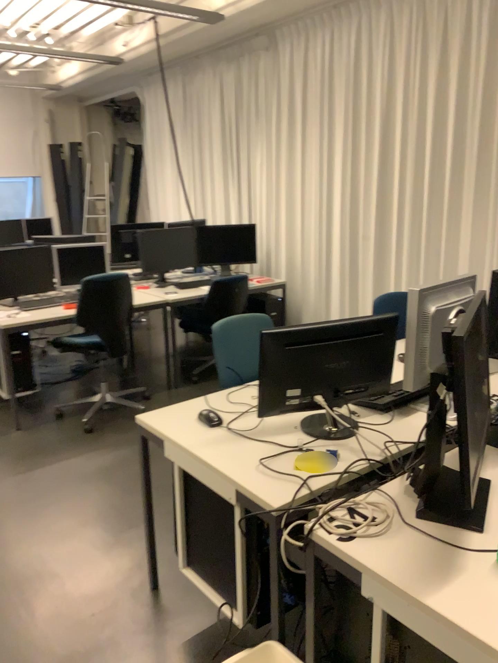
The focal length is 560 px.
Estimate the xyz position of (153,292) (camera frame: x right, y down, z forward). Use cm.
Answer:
(-75, -25, 437)

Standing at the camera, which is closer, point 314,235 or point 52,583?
point 52,583

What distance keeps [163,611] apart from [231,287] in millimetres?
2882

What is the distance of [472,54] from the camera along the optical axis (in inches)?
137

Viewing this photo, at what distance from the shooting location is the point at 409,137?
392cm

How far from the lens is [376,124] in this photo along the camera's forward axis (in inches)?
162

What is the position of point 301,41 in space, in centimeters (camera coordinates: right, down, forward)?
(43, -232, 455)

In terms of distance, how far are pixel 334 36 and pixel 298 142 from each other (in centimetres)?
84

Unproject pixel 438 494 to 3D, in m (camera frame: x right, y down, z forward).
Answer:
(0.50, 0.45, 1.46)

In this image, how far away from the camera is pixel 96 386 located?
4410 millimetres

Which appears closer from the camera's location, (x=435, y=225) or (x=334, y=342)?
(x=334, y=342)

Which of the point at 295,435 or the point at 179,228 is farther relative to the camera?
the point at 179,228

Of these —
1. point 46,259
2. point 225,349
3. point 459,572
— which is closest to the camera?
point 459,572

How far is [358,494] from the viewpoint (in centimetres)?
150

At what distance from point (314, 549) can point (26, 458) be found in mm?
2426

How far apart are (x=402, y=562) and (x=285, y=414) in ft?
2.59

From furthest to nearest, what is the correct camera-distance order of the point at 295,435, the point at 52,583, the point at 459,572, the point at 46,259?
the point at 46,259, the point at 52,583, the point at 295,435, the point at 459,572

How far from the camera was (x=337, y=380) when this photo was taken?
1854mm

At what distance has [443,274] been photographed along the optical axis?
3852 millimetres

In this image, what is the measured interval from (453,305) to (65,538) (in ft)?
6.40

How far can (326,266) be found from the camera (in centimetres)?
481

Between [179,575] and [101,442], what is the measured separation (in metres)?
1.42

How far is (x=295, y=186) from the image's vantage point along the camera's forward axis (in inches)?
191
